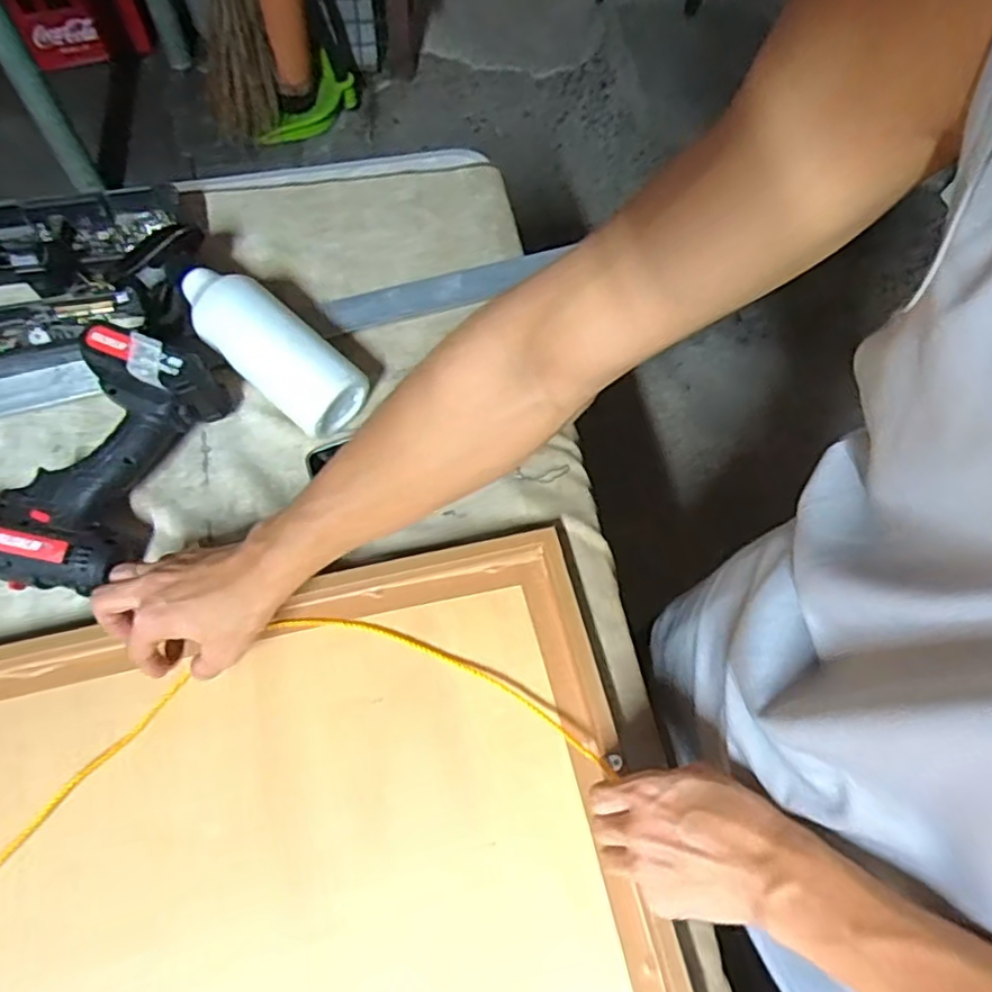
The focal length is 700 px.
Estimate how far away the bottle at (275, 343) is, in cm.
60.1
